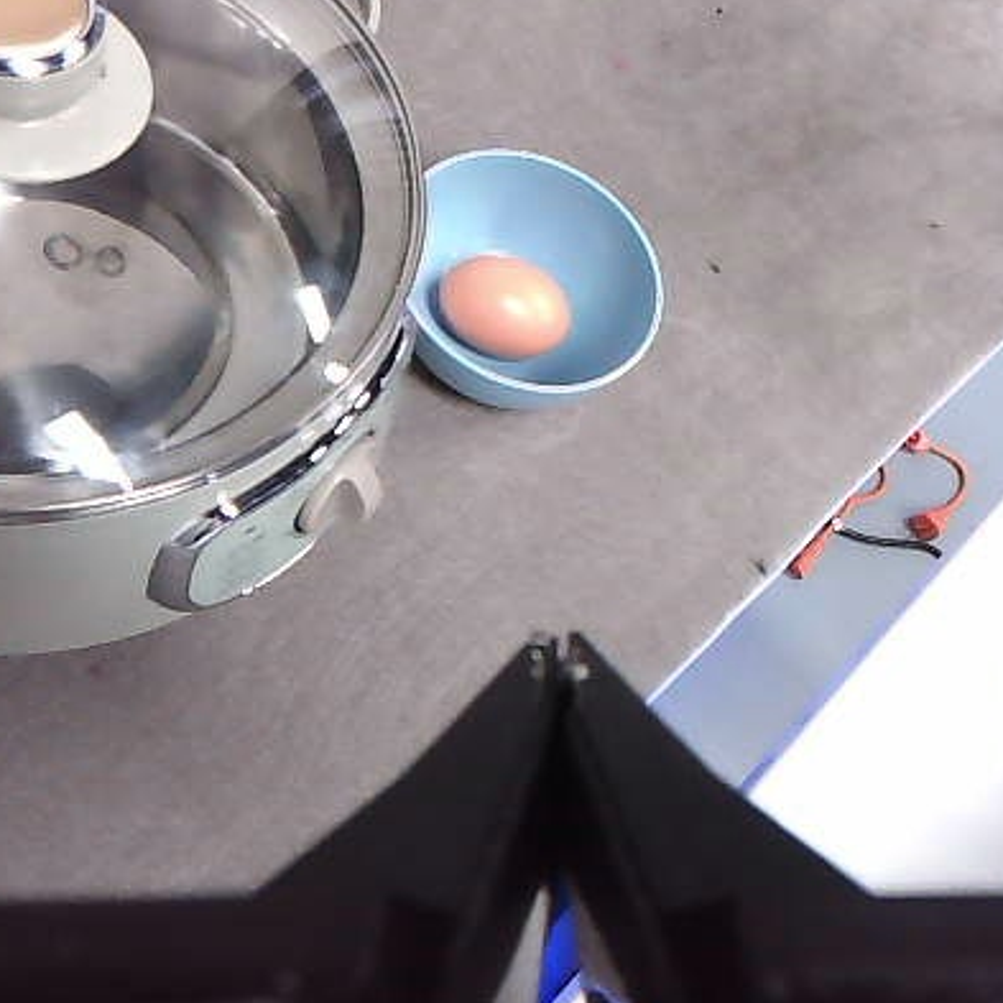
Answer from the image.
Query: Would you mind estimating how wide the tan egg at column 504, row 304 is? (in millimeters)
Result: Roughly 61 mm.
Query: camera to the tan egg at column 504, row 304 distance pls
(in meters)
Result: Roughly 0.500 m.
